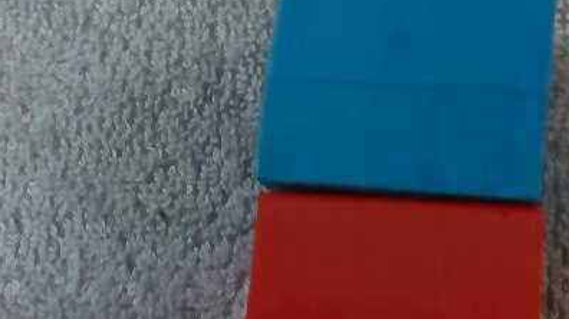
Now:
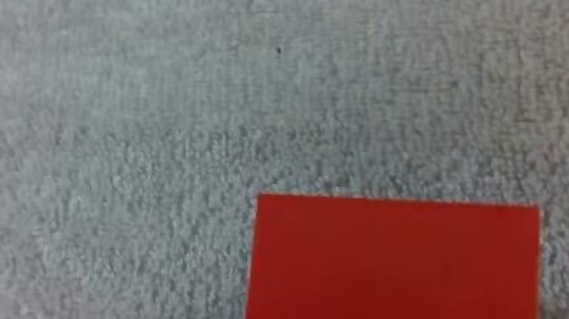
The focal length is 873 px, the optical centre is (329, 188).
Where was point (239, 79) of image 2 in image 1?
out of view
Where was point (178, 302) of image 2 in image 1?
[134, 63]
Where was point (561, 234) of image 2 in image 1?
out of view
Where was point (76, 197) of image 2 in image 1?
out of view
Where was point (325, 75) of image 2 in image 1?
out of view
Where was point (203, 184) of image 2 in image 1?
out of view
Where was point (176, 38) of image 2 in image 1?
out of view
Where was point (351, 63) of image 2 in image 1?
out of view
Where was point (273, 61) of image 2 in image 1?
out of view
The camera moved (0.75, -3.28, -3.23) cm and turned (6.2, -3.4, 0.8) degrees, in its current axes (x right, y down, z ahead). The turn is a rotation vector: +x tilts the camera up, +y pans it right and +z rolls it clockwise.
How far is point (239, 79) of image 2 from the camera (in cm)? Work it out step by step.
In image 1: out of view, so can't triangulate
Depth by eye: about 22.6 cm
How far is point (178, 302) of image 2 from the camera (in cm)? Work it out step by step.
In image 1: (134, 63)
Lens distortion: small
Without the rotation = (134, 63) rotated by (-6.2, 3.4, -0.8) degrees = (188, 162)
Parallax in y = 162 - 302 = -140 px
Pixels from centre = 162 - 188 = -26 px
Depth = (focal length * move down - pixels from centre * move ahead) / parallax = (873 * (-3.28) - (-26) * (-3.23)) / (-140) = (-2863.44 - 83.98) / (-140) = -2947.42 / (-140) = 21.1 cm
